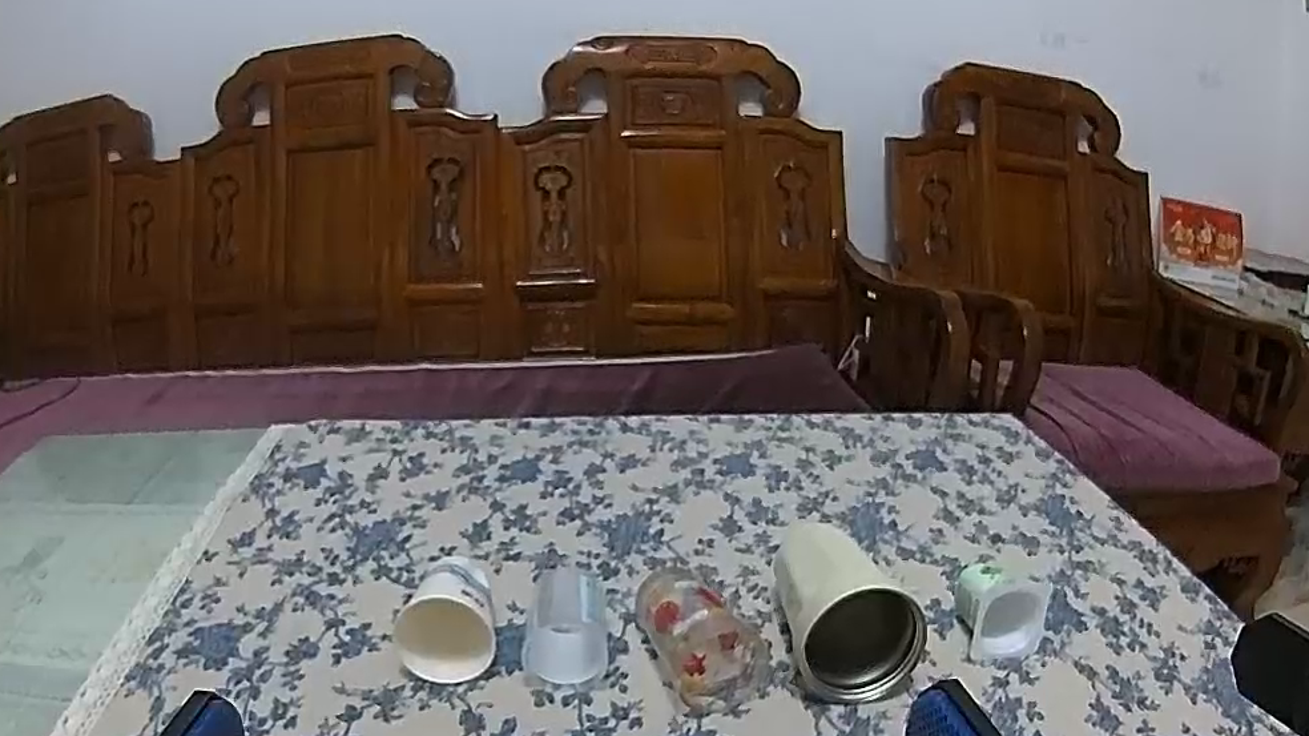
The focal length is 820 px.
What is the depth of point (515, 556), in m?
0.71
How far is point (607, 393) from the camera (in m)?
1.42
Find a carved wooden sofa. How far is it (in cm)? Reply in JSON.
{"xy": [472, 252], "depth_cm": 160.4}
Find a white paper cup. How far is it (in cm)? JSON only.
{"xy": [448, 620], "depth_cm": 54.9}
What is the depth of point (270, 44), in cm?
151.3
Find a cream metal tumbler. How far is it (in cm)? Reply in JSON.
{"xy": [848, 634], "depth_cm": 52.9}
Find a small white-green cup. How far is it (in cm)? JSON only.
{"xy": [1001, 611], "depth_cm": 55.0}
